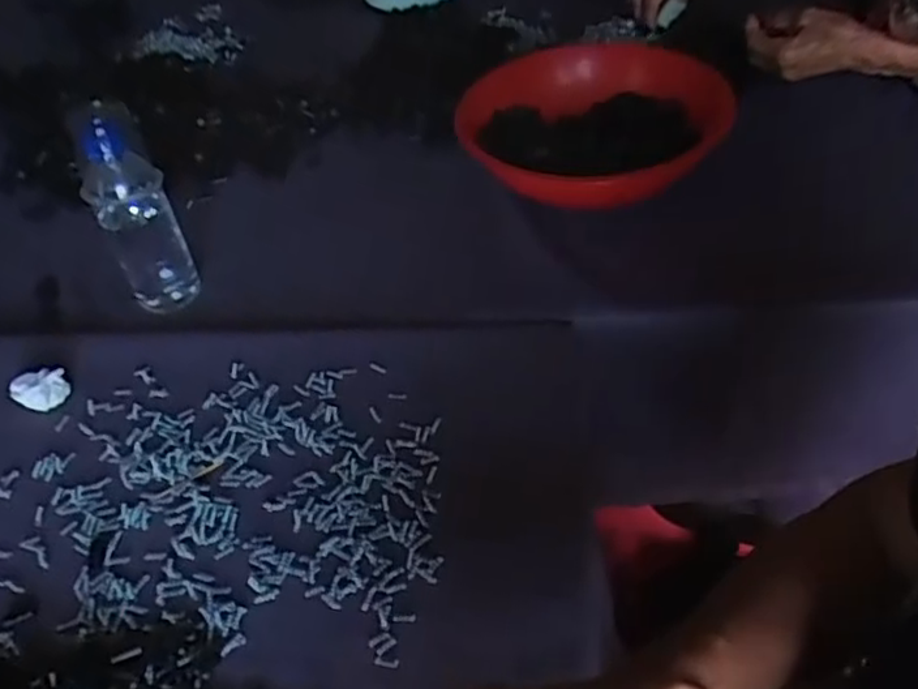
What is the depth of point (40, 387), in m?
0.614
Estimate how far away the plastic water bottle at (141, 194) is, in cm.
68.9
